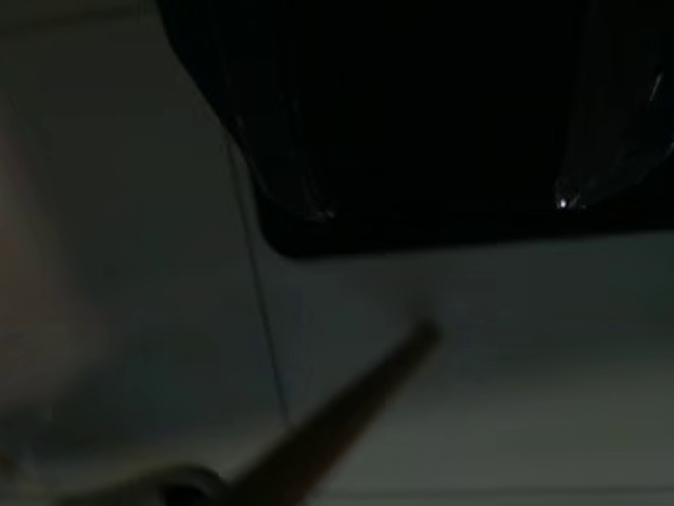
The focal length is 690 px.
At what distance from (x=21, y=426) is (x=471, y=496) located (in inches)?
24.30

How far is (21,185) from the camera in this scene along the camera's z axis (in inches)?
34.23

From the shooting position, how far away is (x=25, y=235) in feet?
2.890

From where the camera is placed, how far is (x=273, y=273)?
0.816 meters

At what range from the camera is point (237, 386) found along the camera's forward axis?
868 mm

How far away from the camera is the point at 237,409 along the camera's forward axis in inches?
34.61

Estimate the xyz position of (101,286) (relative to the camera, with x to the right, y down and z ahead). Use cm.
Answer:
(-28.9, 4.2, 87.0)

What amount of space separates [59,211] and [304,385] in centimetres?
36.4

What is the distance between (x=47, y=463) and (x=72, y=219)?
0.366 metres

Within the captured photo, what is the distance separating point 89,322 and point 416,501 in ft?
1.553

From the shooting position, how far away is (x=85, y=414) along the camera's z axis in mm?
932

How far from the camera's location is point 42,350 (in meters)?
0.912

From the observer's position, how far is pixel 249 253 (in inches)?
31.99

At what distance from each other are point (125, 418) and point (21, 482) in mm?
223

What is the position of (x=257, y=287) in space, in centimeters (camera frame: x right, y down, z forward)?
(-9.2, 4.2, 82.3)

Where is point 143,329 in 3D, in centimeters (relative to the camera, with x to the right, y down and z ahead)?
(-24.0, 9.6, 87.4)

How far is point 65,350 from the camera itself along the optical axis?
0.906 m
